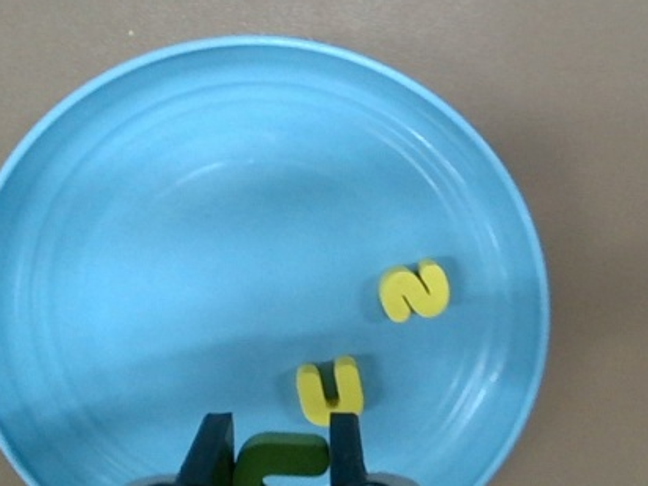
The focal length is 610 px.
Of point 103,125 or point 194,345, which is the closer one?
point 103,125

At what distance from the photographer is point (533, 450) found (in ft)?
0.817

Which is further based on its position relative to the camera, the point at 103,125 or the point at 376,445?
the point at 376,445

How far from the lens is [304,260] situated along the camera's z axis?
0.723 ft

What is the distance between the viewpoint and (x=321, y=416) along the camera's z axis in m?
0.228

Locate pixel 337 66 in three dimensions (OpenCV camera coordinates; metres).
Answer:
(0.004, -0.056, 0.191)

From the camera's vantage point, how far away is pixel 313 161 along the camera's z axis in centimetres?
21.1

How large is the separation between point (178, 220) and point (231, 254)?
0.022 meters

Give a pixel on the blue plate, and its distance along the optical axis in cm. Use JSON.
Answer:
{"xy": [156, 272], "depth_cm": 21.8}

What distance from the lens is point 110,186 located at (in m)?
0.208

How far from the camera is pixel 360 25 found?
0.677 ft

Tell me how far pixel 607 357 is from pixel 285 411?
12.8 centimetres

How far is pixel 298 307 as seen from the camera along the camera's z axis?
0.737 feet

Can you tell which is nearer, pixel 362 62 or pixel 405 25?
pixel 362 62

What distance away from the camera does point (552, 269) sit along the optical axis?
0.758ft

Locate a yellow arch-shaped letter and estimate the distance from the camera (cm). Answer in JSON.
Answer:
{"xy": [332, 387], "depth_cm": 23.3}

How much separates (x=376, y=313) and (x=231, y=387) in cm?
6.1

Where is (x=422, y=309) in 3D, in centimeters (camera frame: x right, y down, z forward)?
(3.5, 2.4, 22.0)

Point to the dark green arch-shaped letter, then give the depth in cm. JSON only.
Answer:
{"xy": [280, 455], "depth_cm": 14.5}

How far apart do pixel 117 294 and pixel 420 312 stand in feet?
0.358
